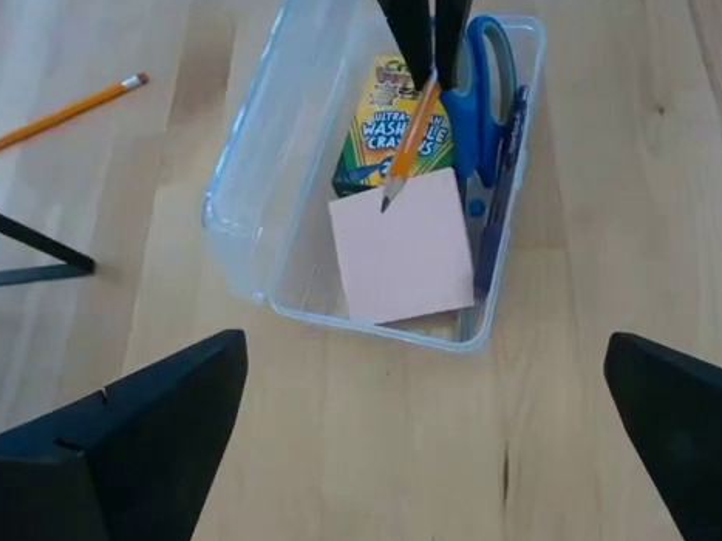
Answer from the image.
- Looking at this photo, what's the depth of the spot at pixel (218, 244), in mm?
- 346 millimetres
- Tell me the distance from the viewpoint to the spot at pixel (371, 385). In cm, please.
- 28.5 centimetres
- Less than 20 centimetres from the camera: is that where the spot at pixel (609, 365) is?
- yes
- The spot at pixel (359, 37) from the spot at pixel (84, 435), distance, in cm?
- 37.7 centimetres
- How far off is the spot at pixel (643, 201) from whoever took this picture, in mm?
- 283 millimetres
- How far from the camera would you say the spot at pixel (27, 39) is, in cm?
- 48.5 centimetres
